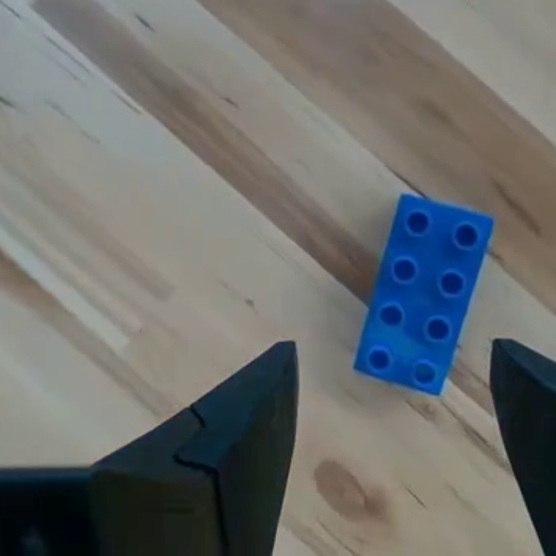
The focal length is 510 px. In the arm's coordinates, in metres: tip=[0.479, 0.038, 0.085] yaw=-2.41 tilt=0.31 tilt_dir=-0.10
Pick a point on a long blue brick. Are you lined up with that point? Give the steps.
Long blue brick: pixel (421, 293)
Spot straight below the gripper: (422, 305)
Error right in the image: about -0.001 m
Error up in the image: about 0.003 m
Image right, in the arm's axes = (cos(yaw), sin(yaw)) = (cos(-2.41), sin(-2.41)) = (-0.744, -0.668)
Image up, in the arm's axes = (-sin(yaw), cos(yaw)) = (0.668, -0.744)
Move = error right * image right + error up * image up = -0.001 * (-0.744, -0.668) + 0.003 * (0.668, -0.744) = (0.003, -0.002) m
New position = tip + move = (0.479, 0.038) + (0.003, -0.002) = (0.482, 0.036) m
Distance to move = sqrt(0.003^2 + (-0.002)^2) = 0.004 m
Lined up (within 0.02 m)? 0.004 < 0.02, so yes
